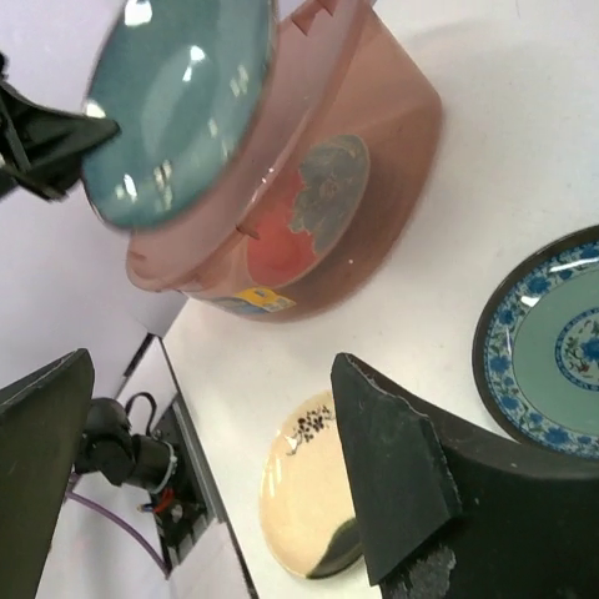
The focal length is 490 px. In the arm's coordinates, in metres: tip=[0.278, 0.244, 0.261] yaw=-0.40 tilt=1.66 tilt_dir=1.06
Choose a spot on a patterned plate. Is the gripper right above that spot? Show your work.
Patterned plate: at (552, 343)
Where the gripper would land: (582, 552)
Error right in the picture ≈ 0.042 m (as if seen from straight overhead; perspective puts the point's pixel left of the landing spot)
Error up in the picture ≈ 0.112 m
Picture right, in the arm's axes = (cos(yaw), sin(yaw)) = (cos(-0.40), sin(-0.40)) = (0.921, -0.389)
Picture up, in the arm's axes = (-sin(yaw), cos(yaw)) = (0.389, 0.921)
Move = error right × picture right + error up × picture up = 0.042 × (0.921, -0.389) + 0.112 × (0.389, 0.921) = (0.082, 0.087) m
New position = tip + move = (0.278, 0.244) + (0.082, 0.087) = (0.360, 0.331) m
Distance to move = √(0.082² + 0.087²) = 0.120 m
Lined up (within 0.02 m)? 0.120 ≥ 0.02, so no
